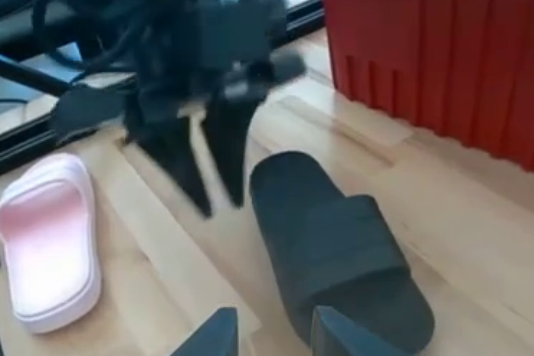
The sideways correction needed to align the end effector with the black slide seen at (341,268) is 6.8 centimetres right.
The Euclidean distance from the gripper fingertips to the pale pink slide seen at (43,216) is 42.2 centimetres.
Projected onto the approach axis, the distance from the fingertips to the black slide seen at (341,268) comes to 22.0 centimetres.
